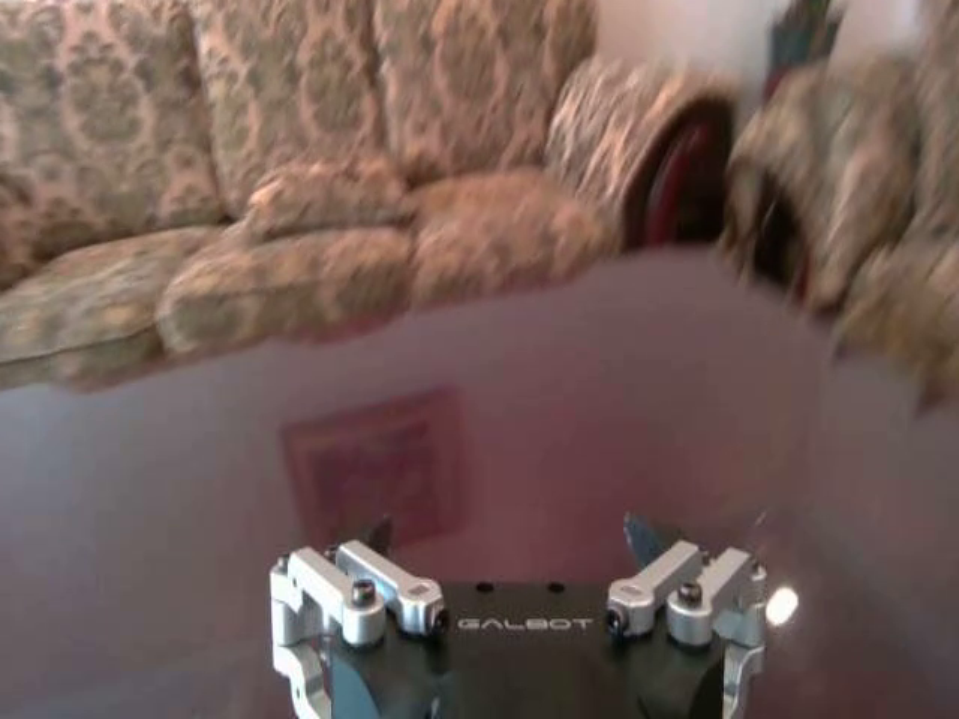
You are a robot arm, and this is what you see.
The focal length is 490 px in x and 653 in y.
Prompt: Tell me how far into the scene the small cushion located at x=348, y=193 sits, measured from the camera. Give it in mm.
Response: 1268mm

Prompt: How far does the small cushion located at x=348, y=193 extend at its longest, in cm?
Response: 39.5cm

